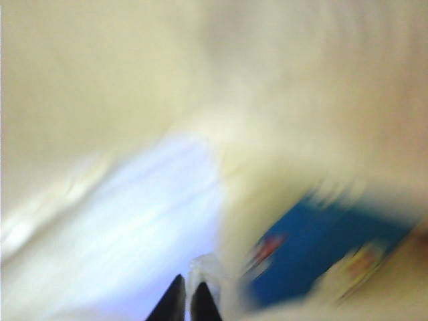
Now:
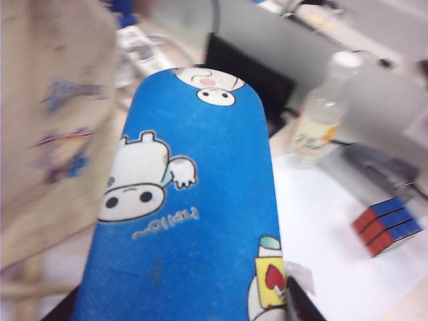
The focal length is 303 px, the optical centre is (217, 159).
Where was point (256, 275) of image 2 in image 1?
moved
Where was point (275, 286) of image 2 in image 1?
moved
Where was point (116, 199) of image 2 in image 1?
moved
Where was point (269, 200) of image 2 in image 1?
moved
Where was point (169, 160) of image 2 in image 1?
moved
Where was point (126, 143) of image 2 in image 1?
moved
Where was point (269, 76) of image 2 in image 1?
out of view
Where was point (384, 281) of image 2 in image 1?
out of view
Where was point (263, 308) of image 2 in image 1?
moved
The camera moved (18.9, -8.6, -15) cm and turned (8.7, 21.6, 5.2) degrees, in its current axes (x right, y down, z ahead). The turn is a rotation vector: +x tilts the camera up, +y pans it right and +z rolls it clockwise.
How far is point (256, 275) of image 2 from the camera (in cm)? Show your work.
Same point in image 1: it moved, so can't triangulate
Depth by eye ≈ 7.8 cm
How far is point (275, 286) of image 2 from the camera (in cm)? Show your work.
Same point in image 1: it moved, so can't triangulate
Depth by eye ≈ 7.8 cm
